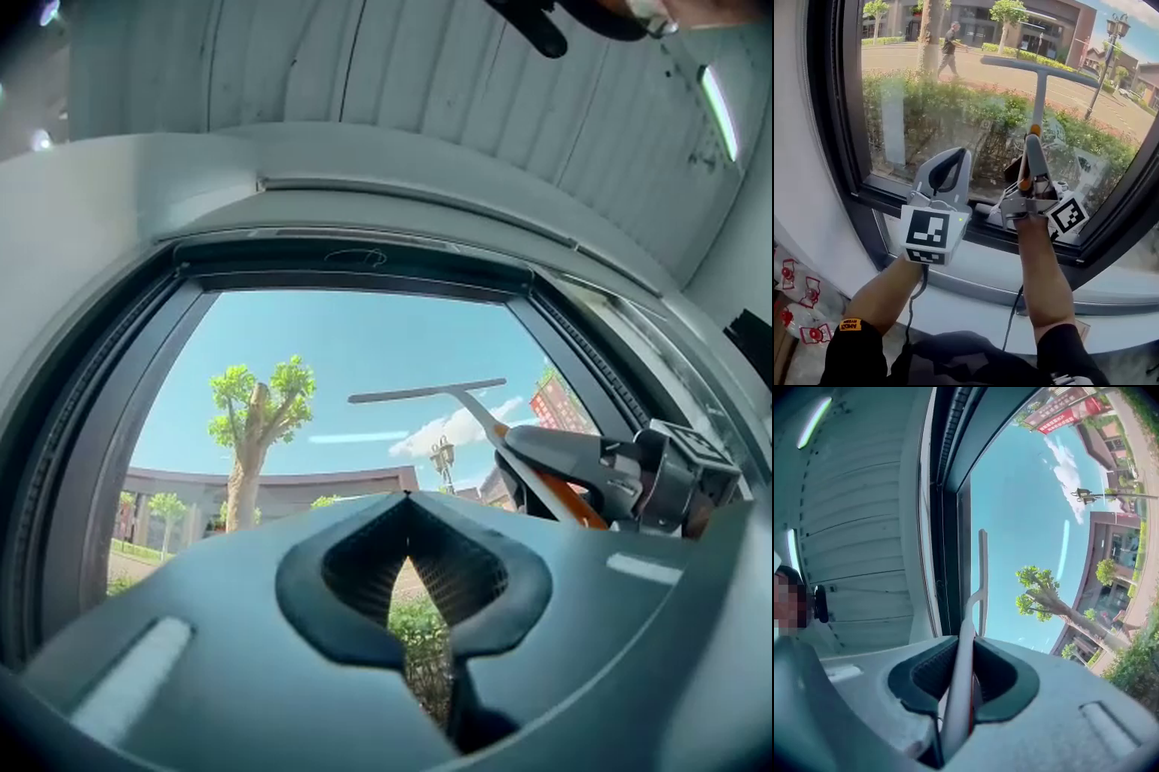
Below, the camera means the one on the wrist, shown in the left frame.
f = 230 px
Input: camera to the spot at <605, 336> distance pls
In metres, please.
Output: Roughly 0.317 metres from the viewpoint.
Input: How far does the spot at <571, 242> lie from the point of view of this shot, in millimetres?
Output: 989 millimetres from the camera.
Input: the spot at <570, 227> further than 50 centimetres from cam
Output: yes
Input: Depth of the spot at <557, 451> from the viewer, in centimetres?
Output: Approximately 12.9 centimetres.
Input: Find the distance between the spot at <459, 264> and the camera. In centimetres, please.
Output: Close to 42.7 centimetres.
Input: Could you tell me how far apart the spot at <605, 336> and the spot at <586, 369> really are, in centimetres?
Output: The distance is about 8.6 centimetres.
